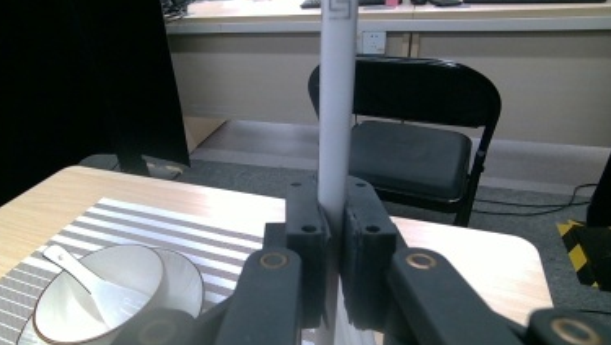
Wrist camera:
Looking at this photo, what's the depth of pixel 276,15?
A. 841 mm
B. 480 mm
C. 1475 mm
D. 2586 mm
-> C
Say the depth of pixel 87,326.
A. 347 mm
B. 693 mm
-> A
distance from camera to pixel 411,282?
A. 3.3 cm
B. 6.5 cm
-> B
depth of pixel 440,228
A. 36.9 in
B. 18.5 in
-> B
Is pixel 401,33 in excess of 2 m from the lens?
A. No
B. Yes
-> A
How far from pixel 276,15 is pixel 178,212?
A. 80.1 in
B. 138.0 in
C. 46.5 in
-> C
